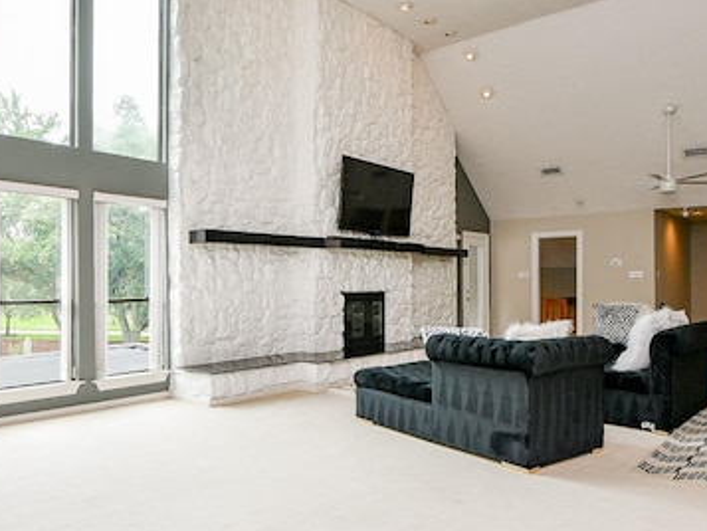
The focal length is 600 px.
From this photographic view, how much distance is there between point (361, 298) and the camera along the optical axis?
7.48 meters

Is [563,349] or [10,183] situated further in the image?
[10,183]

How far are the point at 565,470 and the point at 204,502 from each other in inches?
89.1

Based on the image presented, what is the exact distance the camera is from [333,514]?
3.04 m

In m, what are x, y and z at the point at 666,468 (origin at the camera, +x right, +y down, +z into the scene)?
(1.94, 1.28, 4.00)

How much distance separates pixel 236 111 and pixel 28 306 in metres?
2.93

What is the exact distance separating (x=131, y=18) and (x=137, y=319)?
9.99 ft

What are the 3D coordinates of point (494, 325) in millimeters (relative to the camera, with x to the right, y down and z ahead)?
(2495, 1105, 11249)

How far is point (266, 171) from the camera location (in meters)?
6.73

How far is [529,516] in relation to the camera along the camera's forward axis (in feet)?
10.3

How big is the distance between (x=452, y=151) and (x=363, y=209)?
2991mm

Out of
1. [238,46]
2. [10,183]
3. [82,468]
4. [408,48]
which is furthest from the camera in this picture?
[408,48]

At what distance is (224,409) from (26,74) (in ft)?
11.6

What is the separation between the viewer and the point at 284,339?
22.5ft

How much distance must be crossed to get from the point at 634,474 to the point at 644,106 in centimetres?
592

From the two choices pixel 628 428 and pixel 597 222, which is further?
pixel 597 222

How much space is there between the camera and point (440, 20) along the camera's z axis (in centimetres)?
773

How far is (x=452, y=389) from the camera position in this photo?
429 cm

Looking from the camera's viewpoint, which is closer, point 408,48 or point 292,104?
point 292,104

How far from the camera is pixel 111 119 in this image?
5.68 meters

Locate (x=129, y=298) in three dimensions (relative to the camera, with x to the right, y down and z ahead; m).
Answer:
(-2.23, 0.32, 5.74)

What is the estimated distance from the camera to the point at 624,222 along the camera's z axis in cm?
1029

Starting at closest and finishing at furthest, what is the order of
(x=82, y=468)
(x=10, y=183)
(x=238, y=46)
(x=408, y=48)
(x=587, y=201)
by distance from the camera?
(x=82, y=468) → (x=10, y=183) → (x=238, y=46) → (x=408, y=48) → (x=587, y=201)
